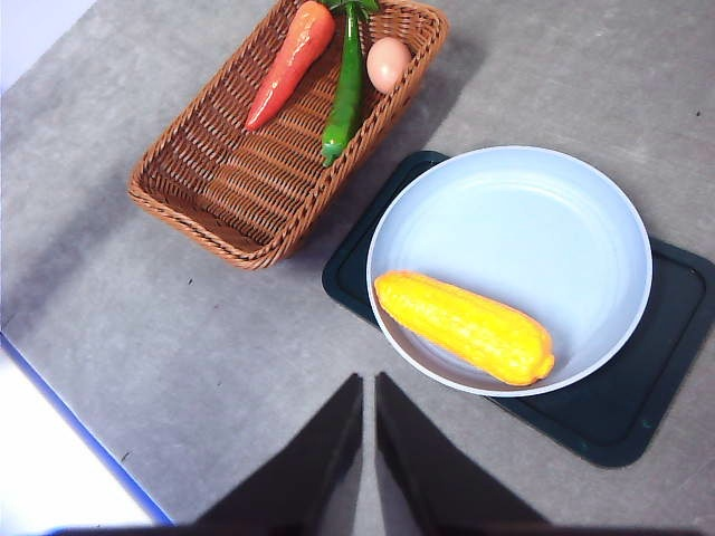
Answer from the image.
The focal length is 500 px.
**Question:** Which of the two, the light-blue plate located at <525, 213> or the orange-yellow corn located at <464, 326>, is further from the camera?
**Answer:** the light-blue plate

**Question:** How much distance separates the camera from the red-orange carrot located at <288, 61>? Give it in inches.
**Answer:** 19.5 inches

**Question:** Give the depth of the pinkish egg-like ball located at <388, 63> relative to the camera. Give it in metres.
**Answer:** 0.462 metres

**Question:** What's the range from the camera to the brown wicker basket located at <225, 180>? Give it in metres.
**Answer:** 0.504 metres

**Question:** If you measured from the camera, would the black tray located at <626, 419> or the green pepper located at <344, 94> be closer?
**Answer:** the black tray

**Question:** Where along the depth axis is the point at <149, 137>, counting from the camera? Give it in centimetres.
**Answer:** 58.2 centimetres

